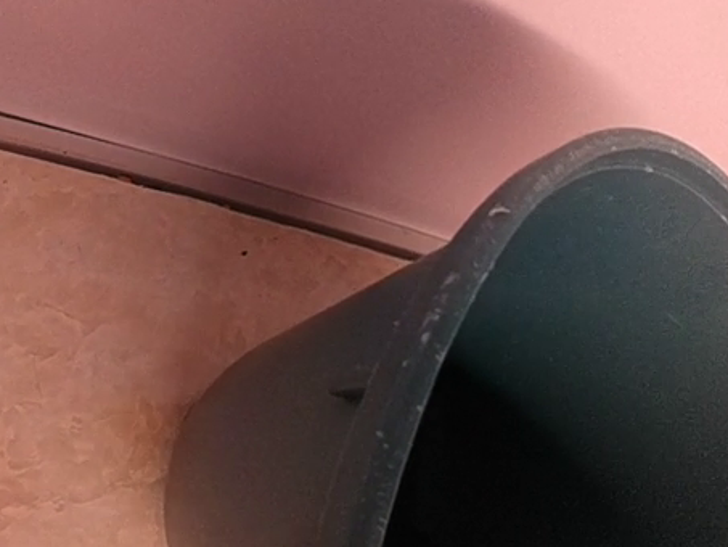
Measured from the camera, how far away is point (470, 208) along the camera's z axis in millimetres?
431

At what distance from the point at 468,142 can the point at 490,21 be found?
10.3cm

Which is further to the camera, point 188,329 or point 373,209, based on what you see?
point 373,209

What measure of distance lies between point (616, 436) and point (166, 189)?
31.9 cm

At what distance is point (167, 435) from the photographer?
326 mm

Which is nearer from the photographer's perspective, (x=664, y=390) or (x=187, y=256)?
(x=664, y=390)

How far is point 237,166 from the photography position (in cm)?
39.9

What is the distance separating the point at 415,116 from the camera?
1.097 feet

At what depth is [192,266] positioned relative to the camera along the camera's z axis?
0.368m

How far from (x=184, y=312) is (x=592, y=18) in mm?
296

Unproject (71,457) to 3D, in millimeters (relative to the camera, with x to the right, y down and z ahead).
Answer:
(-172, 109, 293)

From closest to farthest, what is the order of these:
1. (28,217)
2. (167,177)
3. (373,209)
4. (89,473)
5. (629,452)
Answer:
(629,452)
(89,473)
(28,217)
(167,177)
(373,209)

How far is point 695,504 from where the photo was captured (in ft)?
0.614

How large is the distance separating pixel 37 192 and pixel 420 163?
25.9 centimetres

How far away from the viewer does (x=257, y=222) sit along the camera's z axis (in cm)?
40.1

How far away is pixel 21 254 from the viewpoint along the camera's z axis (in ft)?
1.029

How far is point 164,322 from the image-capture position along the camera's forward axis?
0.347 meters

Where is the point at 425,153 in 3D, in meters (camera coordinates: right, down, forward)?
(0.041, -0.079, 0.369)

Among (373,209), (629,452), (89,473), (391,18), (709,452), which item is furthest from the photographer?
(373,209)

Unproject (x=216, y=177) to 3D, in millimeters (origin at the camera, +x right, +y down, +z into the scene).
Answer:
(-107, -70, 400)

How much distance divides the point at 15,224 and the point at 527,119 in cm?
32.8

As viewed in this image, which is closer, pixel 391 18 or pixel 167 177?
pixel 391 18

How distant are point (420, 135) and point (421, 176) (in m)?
0.048
